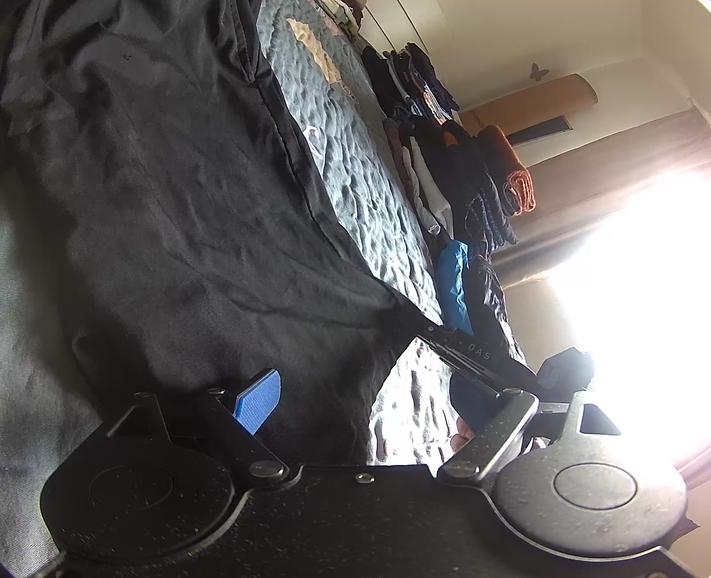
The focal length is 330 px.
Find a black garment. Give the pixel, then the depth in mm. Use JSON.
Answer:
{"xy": [178, 200], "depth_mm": 151}

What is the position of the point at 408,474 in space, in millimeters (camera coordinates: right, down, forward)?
(10, 38, 62)

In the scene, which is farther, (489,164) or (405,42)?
(405,42)

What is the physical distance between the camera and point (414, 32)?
134.6 cm

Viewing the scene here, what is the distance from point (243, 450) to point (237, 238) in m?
0.153

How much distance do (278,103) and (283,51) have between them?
0.814 feet

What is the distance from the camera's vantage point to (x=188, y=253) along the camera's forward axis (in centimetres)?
14.6

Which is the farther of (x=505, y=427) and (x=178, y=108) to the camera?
(x=178, y=108)

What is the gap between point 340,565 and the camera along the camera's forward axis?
0.039 meters

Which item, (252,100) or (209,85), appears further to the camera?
(252,100)

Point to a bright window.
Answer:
[645, 267]

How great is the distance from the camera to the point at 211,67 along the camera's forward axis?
0.192 meters

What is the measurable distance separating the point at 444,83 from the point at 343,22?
944 mm

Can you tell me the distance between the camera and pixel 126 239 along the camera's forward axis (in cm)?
11.4

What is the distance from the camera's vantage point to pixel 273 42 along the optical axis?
37.6 centimetres

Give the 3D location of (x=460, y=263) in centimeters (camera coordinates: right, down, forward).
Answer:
(20.1, -6.2, 66.4)

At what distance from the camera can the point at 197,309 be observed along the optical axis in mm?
140

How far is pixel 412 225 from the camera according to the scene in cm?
64.7

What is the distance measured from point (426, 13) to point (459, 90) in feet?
1.976
